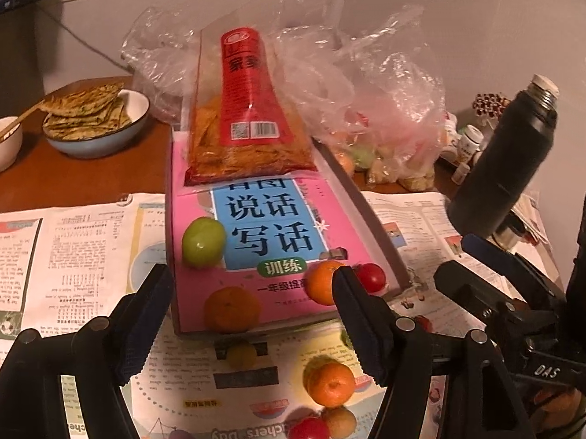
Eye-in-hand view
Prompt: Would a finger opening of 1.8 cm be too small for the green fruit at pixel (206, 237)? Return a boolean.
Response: True

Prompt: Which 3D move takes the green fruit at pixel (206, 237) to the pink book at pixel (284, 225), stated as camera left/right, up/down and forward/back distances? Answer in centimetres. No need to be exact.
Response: Right 7 cm, up 0 cm, forward 7 cm

